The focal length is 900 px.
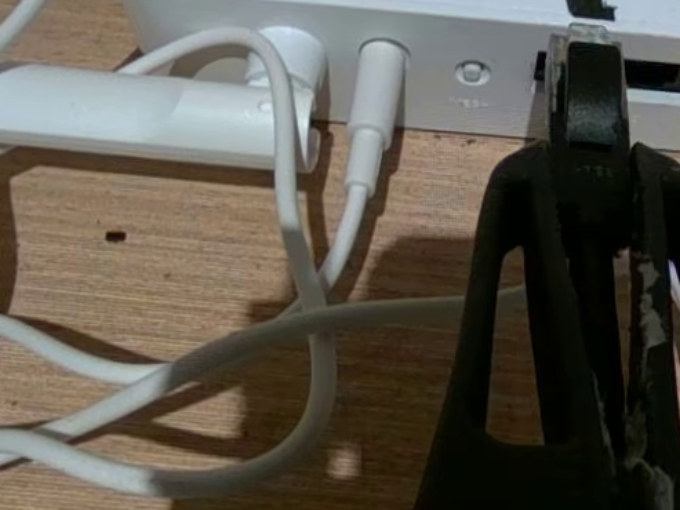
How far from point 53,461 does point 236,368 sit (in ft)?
0.101

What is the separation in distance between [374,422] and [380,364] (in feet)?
0.033

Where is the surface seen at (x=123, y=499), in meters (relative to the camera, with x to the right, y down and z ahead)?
(-0.032, 0.038, 0.148)

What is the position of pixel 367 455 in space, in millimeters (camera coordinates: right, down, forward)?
(5, 32, 147)

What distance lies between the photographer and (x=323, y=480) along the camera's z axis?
146mm

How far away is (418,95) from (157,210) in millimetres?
53

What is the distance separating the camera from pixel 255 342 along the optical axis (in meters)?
0.149

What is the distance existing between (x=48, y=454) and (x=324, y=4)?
8.2 cm

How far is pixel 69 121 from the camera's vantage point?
0.158 metres

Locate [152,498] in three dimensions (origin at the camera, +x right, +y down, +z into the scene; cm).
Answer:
(-2.8, 3.8, 14.8)

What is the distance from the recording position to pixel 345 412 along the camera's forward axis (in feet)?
0.496

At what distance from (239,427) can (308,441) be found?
17 mm

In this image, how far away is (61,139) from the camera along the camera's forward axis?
0.526 feet

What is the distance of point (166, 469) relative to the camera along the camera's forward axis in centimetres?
15.0

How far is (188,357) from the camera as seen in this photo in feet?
0.494

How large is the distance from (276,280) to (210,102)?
0.111 feet

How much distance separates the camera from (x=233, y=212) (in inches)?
6.83

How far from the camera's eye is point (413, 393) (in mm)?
152
